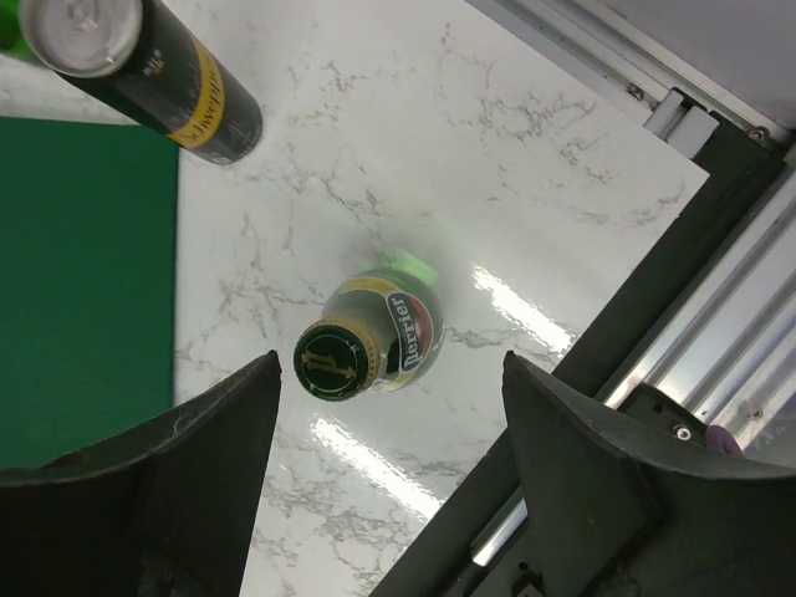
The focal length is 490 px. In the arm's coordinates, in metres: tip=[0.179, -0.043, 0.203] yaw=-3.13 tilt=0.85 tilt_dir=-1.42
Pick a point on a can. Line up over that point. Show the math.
Can: pixel (128, 52)
Spot straight below the gripper: (412, 344)
Error right in the image ~ -0.119 m
Error up in the image ~ 0.125 m
Image right, in the arm's axes = (cos(yaw), sin(yaw)) = (cos(-3.13), sin(-3.13)) = (-1.000, -0.012)
Image up, in the arm's axes = (-sin(yaw), cos(yaw)) = (0.012, -1.000)
Move = error right * image right + error up * image up = -0.119 * (-1.000, -0.012) + 0.125 * (0.012, -1.000) = (0.120, -0.124) m
Target = tip + move = (0.179, -0.043) + (0.120, -0.124) = (0.299, -0.167) m
Length of the move = sqrt(0.120**2 + (-0.124)**2) = 0.173 m
Lined up to begin with (within 0.02 m)? 0.173 >= 0.02, so no
